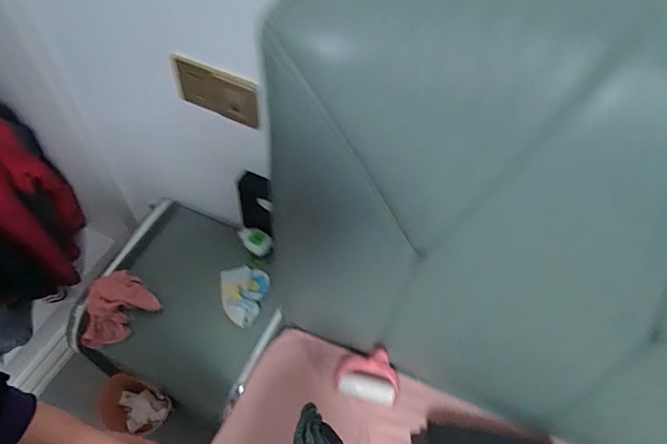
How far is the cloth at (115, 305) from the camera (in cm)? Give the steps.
Opposite edges: (83, 309), (161, 309)
Physical size ≈ 17.1 cm
Size in pixels = 161 - 83 = 78 px
Focal length ≈ 450 px
Distance from the camera = focal length * physical size / size in pixels = 450 * 17.1 / 78 = 98.7 cm
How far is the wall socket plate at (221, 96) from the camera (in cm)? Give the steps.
Opposite edges: (171, 58), (260, 128)
Physical size ≈ 19.8 cm
Size in pixels = sqrt((260 - 171)^2 + (128 - 58)^2) = 113 px
Distance from the camera = focal length * physical size / size in pixels = 450 * 19.8 / 113 = 78.8 cm
